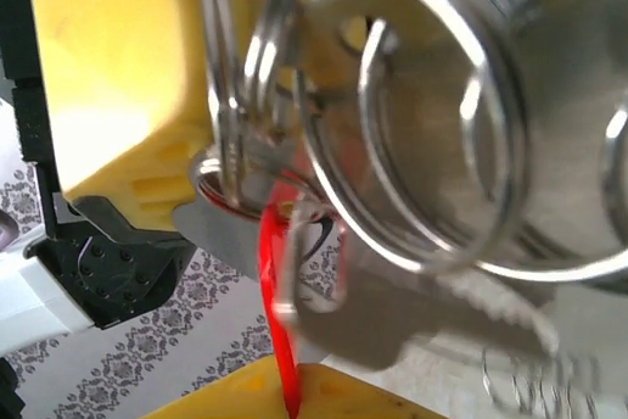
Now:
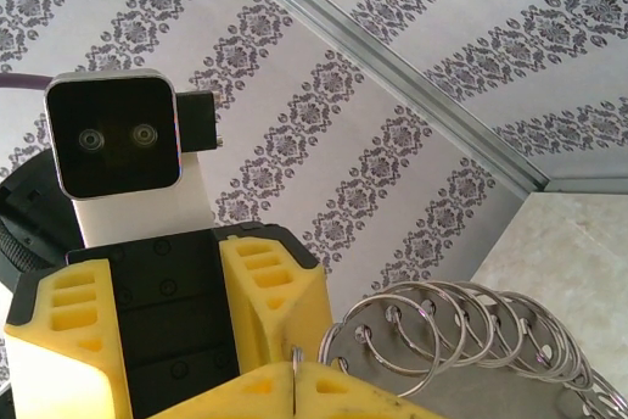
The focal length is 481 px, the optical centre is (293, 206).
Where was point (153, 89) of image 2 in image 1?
moved
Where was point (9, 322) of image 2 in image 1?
moved
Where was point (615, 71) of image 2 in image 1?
out of view
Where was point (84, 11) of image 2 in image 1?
out of view
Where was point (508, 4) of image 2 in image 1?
out of view
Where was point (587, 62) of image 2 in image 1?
out of view
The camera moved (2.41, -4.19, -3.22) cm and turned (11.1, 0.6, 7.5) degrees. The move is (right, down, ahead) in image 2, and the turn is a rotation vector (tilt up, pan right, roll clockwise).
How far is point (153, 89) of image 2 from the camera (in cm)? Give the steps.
Same point in image 1: it moved, so can't triangulate
Depth by eye ~ 16.6 cm
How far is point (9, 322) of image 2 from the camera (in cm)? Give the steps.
Same point in image 1: it moved, so can't triangulate
Depth by eye ~ 11.7 cm
